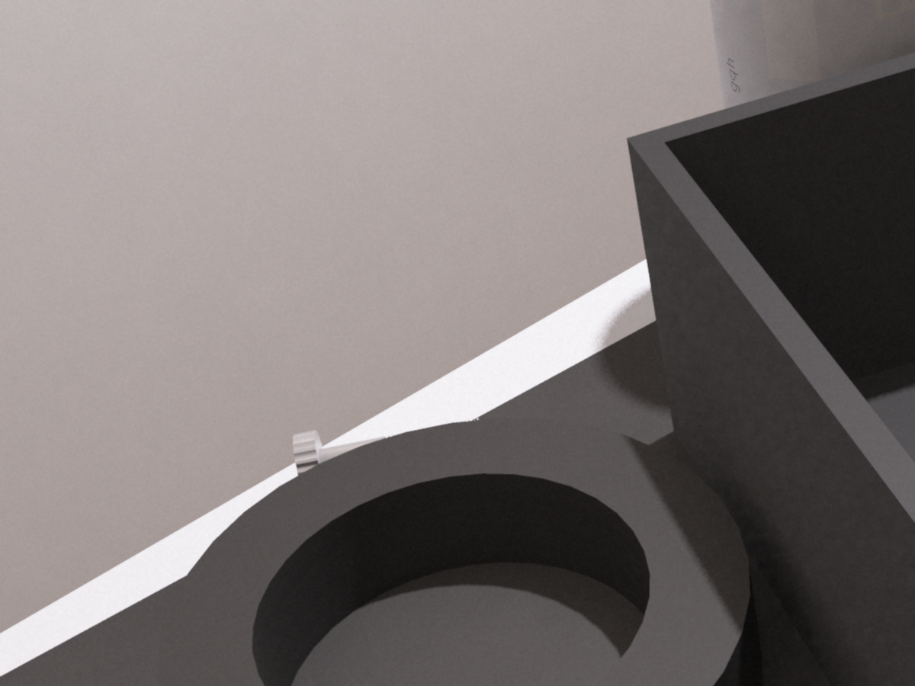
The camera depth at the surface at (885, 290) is 0.436 m.
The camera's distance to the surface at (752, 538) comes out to 0.404 m.
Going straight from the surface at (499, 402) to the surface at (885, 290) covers 0.094 m.
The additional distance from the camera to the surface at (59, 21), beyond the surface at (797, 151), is 0.369 m.
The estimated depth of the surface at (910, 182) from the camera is 0.423 m.
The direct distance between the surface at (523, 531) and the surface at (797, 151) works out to 0.096 m.
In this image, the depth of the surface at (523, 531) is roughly 0.416 m.
